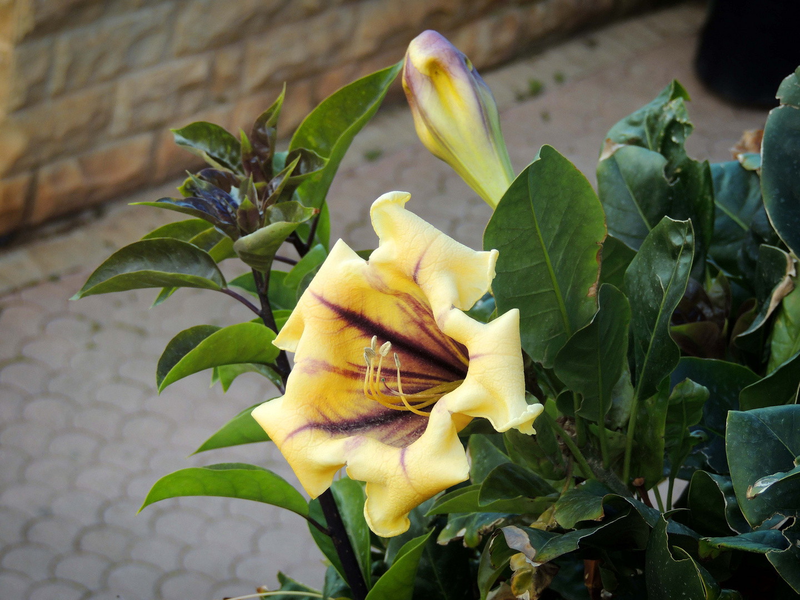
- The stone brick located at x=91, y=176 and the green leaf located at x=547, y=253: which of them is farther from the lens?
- The stone brick.
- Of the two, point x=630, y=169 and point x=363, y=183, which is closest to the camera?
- Point x=630, y=169.
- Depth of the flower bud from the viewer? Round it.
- 0.7m.
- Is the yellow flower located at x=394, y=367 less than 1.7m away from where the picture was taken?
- Yep.
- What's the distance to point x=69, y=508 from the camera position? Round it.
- 2.0m.
